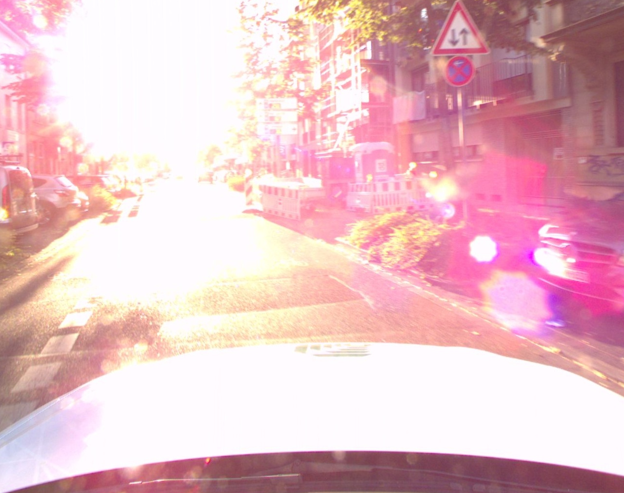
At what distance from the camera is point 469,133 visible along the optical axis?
17.0m

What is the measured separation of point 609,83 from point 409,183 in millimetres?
5893

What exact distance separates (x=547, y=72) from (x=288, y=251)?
9.18 meters

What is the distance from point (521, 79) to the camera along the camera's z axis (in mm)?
14685

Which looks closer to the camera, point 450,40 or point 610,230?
point 610,230

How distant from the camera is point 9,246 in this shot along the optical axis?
8675mm

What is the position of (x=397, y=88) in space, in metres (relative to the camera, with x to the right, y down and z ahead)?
(4.08, -7.25, 21.21)

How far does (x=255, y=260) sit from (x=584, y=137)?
945 cm

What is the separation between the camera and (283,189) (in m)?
14.4

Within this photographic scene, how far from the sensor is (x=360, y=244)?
880 cm

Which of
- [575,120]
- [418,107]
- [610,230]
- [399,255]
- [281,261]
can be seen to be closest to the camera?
[610,230]

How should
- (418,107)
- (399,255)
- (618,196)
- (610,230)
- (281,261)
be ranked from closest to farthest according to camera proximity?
(610,230) < (618,196) < (399,255) < (281,261) < (418,107)

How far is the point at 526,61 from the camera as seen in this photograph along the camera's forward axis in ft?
45.2

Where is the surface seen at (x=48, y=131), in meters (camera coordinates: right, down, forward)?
(-20.28, -8.75, 36.20)

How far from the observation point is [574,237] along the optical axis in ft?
15.3

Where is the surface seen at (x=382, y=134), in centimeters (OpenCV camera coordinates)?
(376, -577, 2412)

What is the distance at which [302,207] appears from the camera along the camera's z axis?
47.7 ft

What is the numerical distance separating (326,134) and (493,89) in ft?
62.9

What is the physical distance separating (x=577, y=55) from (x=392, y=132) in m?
11.7

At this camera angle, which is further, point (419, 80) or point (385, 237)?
point (419, 80)

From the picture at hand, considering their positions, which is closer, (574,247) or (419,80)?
(574,247)

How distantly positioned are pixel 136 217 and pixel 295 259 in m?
10.2

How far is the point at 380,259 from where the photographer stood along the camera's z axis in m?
7.81
